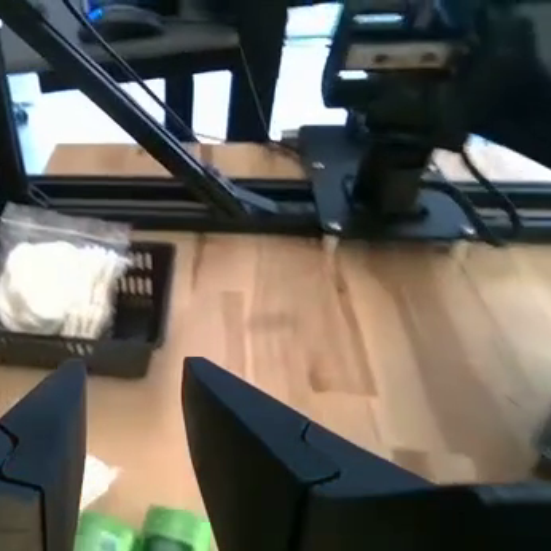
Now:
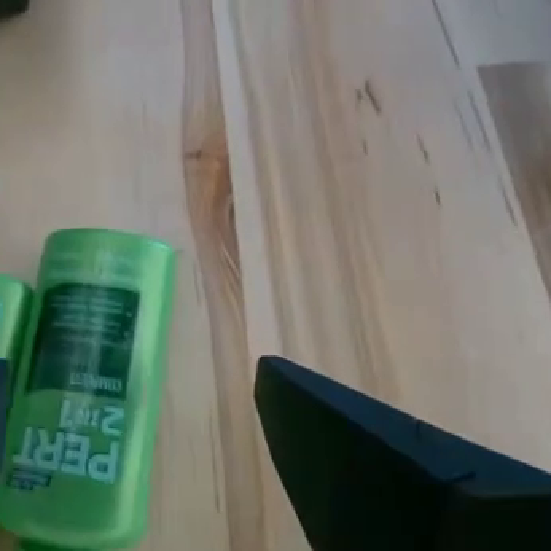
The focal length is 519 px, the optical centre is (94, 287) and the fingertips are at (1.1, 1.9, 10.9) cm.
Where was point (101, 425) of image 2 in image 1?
out of view
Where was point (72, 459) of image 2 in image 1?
out of view
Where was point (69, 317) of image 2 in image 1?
out of view
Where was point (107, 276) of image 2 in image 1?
[176, 535]
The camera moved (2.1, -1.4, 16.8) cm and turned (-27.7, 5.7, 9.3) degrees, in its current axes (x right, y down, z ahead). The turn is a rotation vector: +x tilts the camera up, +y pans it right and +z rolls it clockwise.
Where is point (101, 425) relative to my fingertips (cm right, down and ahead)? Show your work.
Match in image 1: out of view, so can't triangulate
Estimated depth: about 12.4 cm
Right of the camera = (x - centre x) * depth / focal length = (101 - 94) * 12.4 / 519 = 0.2 cm
Down from the camera = (y - centre y) * depth / focal length = (425 - 287) * 12.4 / 519 = 3.3 cm
From the fingertips = (right, down, depth) - fingertips = (0.2, 3.3, 12.4) - (1.1, 1.9, 10.9) = (-0.9, 1.4, 1.5) cm
Would closing now pinch that exact spot? no
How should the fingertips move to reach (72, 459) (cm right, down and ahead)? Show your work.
Match in image 1: out of view, so can't triangulate
Estimated depth: about 12.2 cm
Right of the camera = (x - centre x) * depth / focal length = (72 - 94) * 12.2 / 519 = -0.5 cm
Down from the camera = (y - centre y) * depth / focal length = (459 - 287) * 12.2 / 519 = 4.0 cm
From the fingertips = (right, down, depth) - fingertips = (-0.5, 4.0, 12.2) - (1.1, 1.9, 10.9) = (-1.6, 2.1, 1.3) cm
Would closing now pinch that exact spot? no
